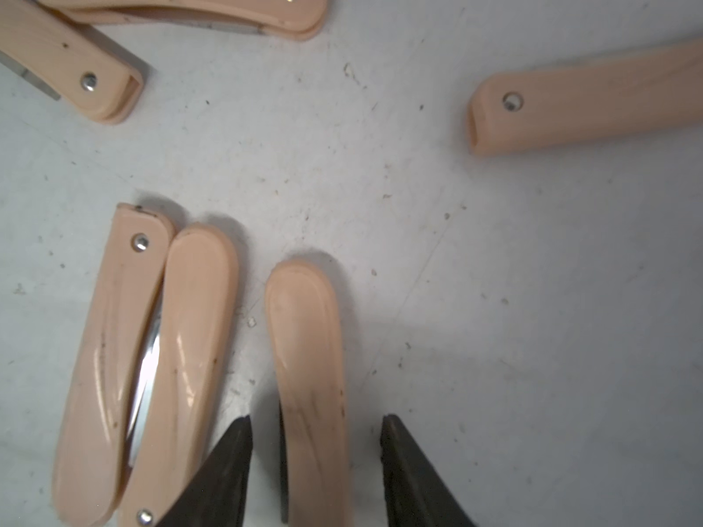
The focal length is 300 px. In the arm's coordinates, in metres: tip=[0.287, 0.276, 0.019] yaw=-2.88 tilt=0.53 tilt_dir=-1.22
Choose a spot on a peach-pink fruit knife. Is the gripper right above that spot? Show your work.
Peach-pink fruit knife: pixel (307, 346)
Going straight down, the gripper lands at: (318, 432)
Offset right in the image ≈ -0.003 m
Offset up in the image ≈ 0.028 m
Image right, in the arm's axes = (cos(yaw), sin(yaw)) = (cos(-2.88), sin(-2.88)) = (-0.966, -0.259)
Image up, in the arm's axes = (-sin(yaw), cos(yaw)) = (0.259, -0.966)
Move = offset right · image right + offset up · image up = -0.003 · (-0.966, -0.259) + 0.028 · (0.259, -0.966) = (0.010, -0.026) m
Target = tip + move = (0.287, 0.276) + (0.010, -0.026) = (0.297, 0.250) m
Length of the move = √(0.010² + (-0.026)²) = 0.028 m
Lined up (within 0.02 m)? 0.028 ≥ 0.02, so no
